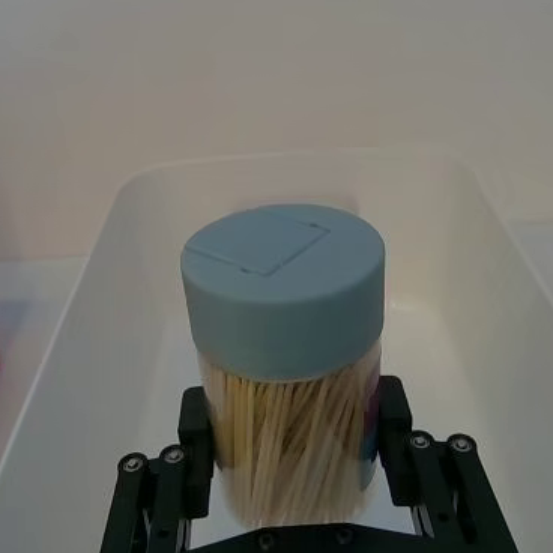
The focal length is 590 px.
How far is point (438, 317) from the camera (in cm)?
35.8
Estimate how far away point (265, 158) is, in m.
0.34
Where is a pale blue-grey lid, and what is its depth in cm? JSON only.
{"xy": [284, 283], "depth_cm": 11.8}
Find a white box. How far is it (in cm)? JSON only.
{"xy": [484, 355], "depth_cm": 29.4}
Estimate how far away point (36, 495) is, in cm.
20.0
